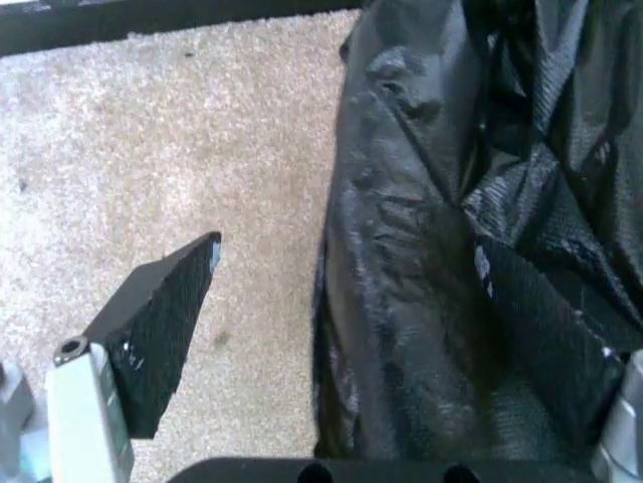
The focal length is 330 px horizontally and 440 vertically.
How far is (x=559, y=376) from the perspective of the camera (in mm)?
84

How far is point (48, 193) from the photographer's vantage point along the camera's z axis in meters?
0.400

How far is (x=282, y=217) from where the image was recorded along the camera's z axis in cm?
39.2

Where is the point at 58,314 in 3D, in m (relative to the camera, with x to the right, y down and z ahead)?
(-0.303, 0.064, 0.374)

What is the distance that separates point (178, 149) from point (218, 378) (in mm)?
217

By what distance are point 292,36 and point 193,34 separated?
5.27 inches

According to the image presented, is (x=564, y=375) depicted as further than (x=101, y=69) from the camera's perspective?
No

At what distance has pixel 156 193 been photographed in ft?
1.308

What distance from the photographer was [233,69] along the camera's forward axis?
0.426 metres

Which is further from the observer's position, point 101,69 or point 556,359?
point 101,69

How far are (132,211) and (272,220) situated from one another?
17.3 cm

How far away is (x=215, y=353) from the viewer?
364 mm

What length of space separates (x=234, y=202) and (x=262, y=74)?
0.134 meters

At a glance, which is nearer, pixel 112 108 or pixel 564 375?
pixel 564 375

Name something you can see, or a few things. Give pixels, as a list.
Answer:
- bag (422,253)

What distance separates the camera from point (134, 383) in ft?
0.258

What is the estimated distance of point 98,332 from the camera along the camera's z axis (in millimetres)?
78

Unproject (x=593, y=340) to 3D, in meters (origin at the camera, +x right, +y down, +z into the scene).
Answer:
(0.063, 0.017, 0.074)
